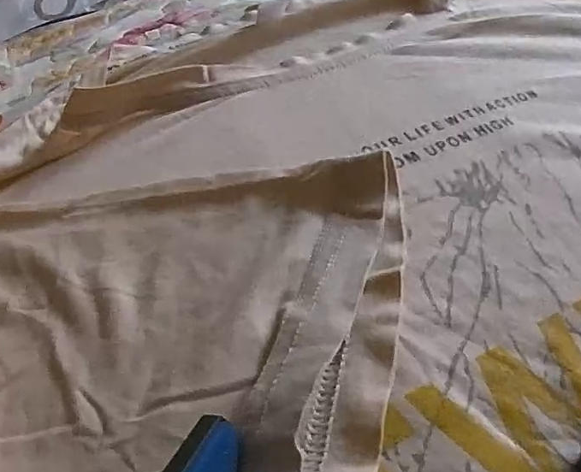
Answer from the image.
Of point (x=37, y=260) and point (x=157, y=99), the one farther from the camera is point (x=157, y=99).
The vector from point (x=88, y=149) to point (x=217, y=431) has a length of 17 cm.
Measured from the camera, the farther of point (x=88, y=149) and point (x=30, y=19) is point (x=30, y=19).
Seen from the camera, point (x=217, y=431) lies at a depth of 11 cm.
